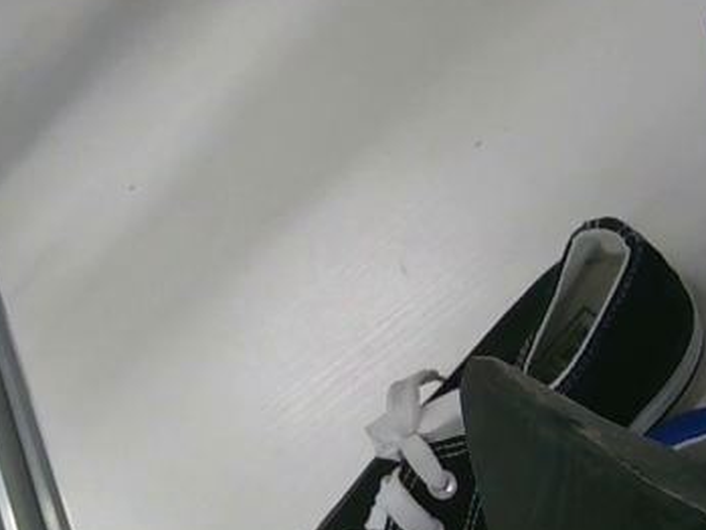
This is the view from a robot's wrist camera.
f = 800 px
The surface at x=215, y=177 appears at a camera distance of 45.8 centimeters.
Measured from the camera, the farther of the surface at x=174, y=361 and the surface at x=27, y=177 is the surface at x=27, y=177.
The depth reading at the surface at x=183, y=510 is 39.6 centimeters.
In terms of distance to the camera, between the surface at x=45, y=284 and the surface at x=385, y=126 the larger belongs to the surface at x=45, y=284.
